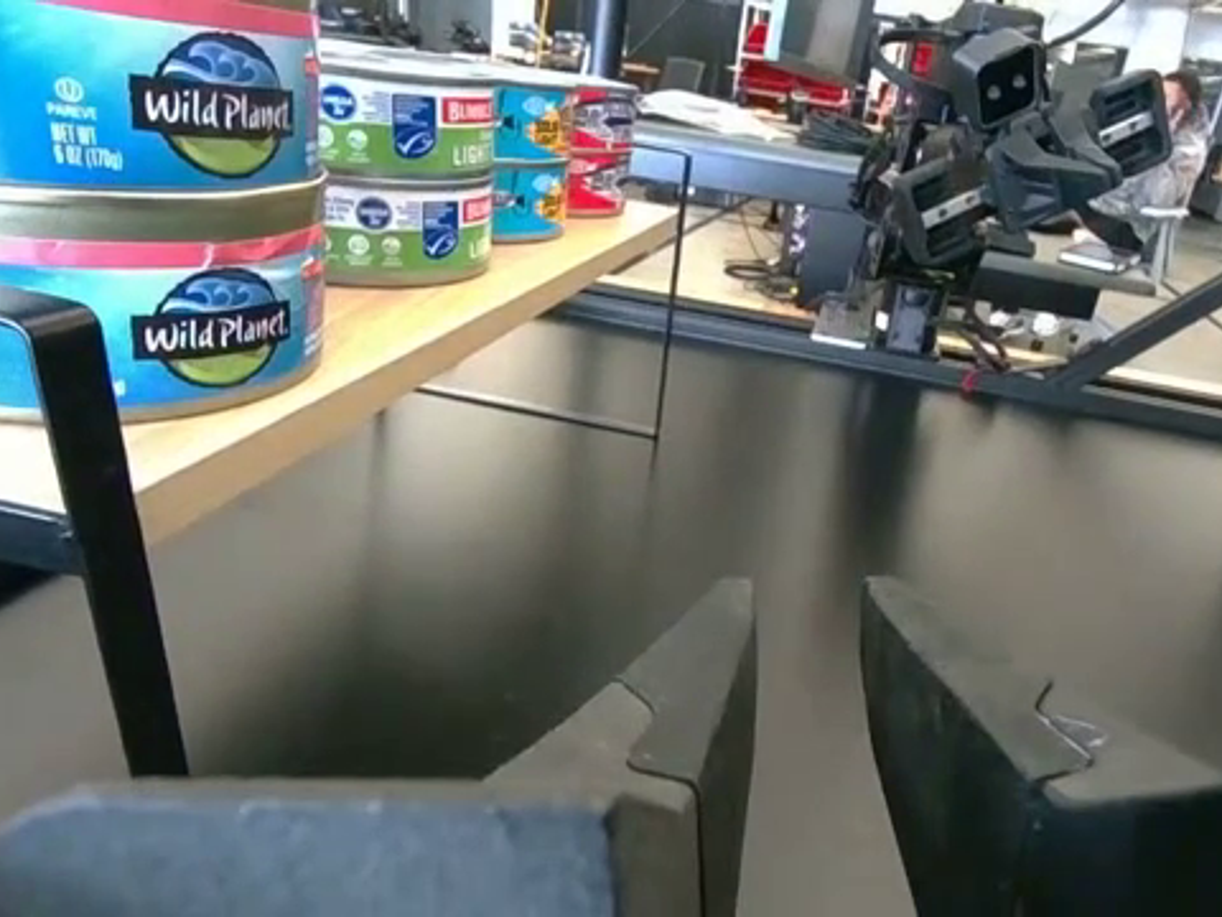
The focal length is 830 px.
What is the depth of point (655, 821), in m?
0.039
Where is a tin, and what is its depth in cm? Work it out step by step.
Position in the image: (408, 227)
Edges: (409, 183), (410, 285)
Span in pixels = sqrt((410 - 409)^2 + (285 - 183)^2) = 102 px
Physical span ≈ 3.2 cm
Distance from the camera = focal length * physical span / span in pixels = 830 * 3.2 / 102 = 26.0 cm
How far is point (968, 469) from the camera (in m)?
0.597
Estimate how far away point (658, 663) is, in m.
0.078
